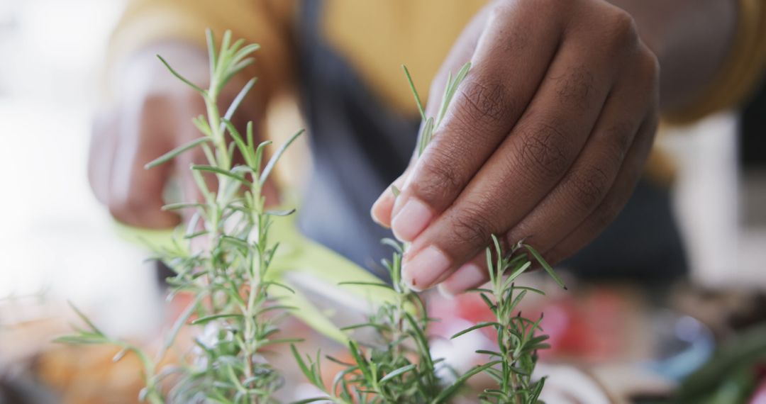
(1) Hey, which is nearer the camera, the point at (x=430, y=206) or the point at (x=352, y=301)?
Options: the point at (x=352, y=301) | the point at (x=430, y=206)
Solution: the point at (x=430, y=206)
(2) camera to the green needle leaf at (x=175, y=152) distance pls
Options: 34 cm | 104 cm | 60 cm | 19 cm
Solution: 34 cm
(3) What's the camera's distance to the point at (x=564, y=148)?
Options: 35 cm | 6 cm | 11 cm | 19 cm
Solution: 35 cm
